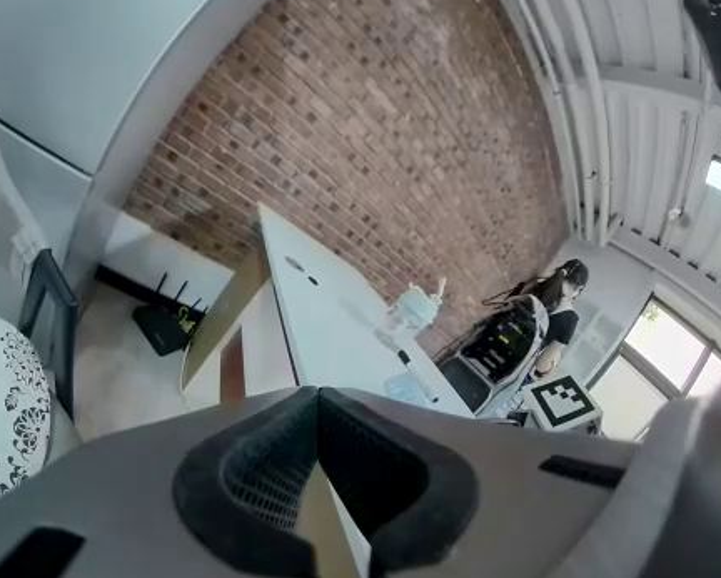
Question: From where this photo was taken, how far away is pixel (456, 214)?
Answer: around 1604 mm

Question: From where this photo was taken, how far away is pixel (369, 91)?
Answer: around 940 mm

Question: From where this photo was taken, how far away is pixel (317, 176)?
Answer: around 1068 mm

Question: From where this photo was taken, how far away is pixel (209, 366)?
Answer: around 766 mm

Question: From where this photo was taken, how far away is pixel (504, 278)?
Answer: around 2371 mm

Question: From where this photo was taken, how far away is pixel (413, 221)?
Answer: around 1470 mm

